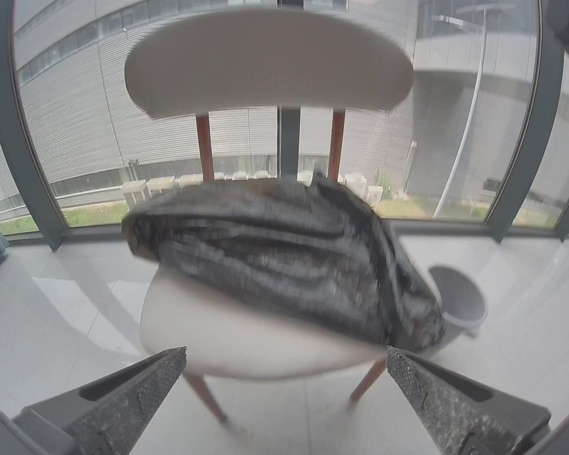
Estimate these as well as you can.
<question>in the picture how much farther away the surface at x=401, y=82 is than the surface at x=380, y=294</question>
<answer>11 cm.</answer>
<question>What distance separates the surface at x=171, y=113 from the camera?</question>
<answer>31 cm.</answer>
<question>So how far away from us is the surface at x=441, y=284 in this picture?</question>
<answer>54 cm.</answer>
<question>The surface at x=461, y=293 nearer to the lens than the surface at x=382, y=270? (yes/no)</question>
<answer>No.</answer>
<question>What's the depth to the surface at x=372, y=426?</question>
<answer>37 cm.</answer>
